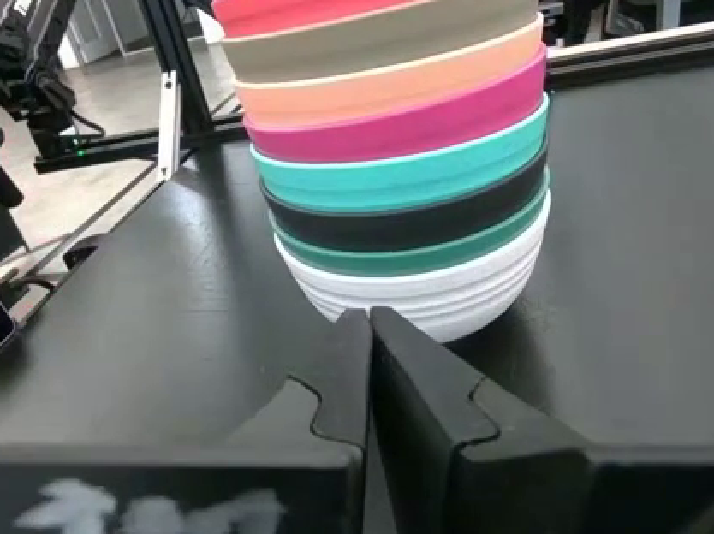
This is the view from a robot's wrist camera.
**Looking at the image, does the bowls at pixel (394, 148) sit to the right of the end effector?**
Yep

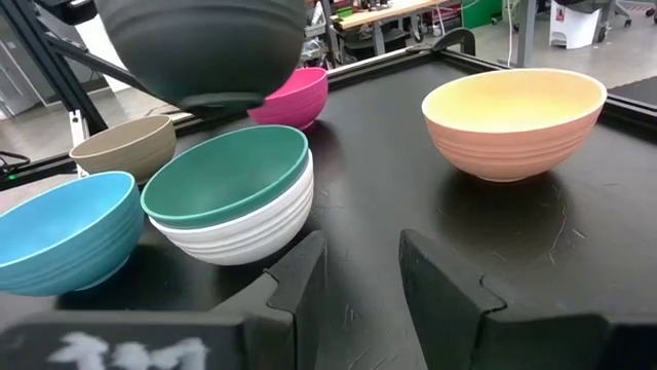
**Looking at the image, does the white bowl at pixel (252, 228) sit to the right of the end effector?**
Nope

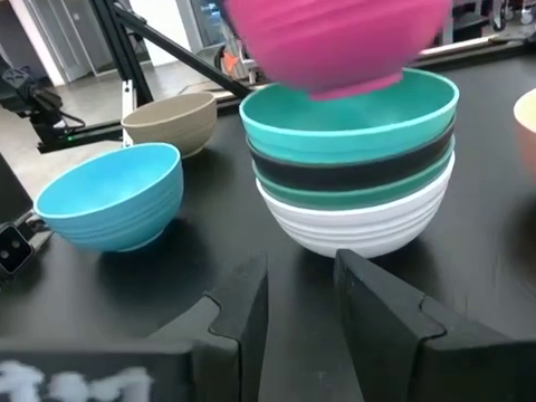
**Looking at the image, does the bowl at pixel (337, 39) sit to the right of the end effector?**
Yep

